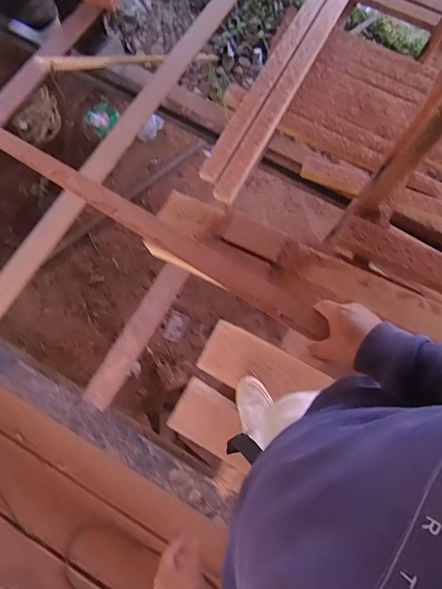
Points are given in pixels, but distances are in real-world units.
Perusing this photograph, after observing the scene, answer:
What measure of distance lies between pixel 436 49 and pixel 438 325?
1.58 m

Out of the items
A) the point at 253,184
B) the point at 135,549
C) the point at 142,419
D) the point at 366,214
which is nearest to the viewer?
the point at 366,214

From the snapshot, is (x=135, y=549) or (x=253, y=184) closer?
(x=135, y=549)

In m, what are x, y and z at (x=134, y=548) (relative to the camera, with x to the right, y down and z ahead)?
(-0.278, 0.822, 1.351)

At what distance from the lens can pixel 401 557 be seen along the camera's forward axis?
21.9cm

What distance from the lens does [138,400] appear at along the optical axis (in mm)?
2268

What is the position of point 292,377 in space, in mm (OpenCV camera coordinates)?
(246, 285, 1383)

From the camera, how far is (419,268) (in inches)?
35.28

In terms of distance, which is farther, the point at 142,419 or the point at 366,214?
the point at 142,419

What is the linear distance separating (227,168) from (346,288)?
2.726ft

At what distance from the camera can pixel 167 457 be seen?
1345 mm

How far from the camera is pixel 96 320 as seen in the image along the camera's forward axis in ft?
7.76

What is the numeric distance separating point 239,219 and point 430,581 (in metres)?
0.75

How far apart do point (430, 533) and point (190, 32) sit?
2134mm

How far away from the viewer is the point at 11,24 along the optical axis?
209.5 centimetres

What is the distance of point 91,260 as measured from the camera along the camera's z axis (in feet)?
8.07

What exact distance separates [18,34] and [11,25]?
0.304ft

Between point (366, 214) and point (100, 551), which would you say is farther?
point (100, 551)

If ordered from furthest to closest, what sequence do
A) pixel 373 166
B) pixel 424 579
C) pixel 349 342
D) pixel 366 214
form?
pixel 373 166 → pixel 366 214 → pixel 349 342 → pixel 424 579

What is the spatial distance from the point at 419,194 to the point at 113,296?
1.77 m

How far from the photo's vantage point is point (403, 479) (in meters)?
0.26

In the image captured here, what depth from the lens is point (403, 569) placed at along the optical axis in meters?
0.21

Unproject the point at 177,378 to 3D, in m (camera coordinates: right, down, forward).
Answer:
(-0.233, 0.458, 2.231)
